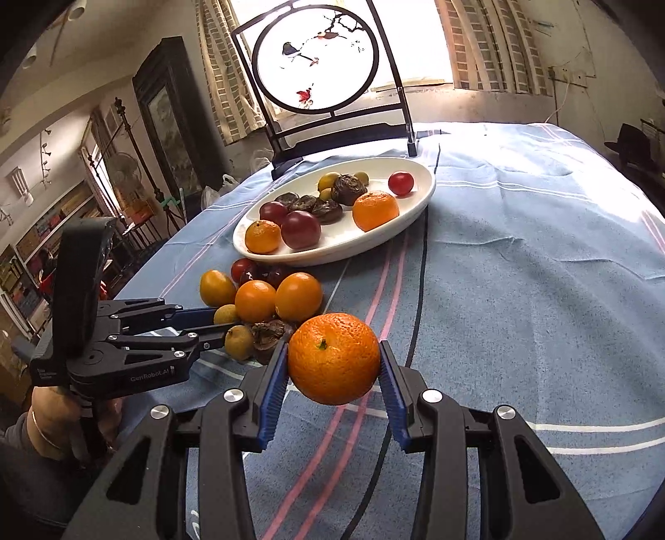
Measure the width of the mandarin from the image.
Around 4.1 cm across.
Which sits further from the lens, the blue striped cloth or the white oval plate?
Farther: the white oval plate
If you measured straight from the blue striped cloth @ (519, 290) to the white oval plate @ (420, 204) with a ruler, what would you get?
Just about 11.5 cm.
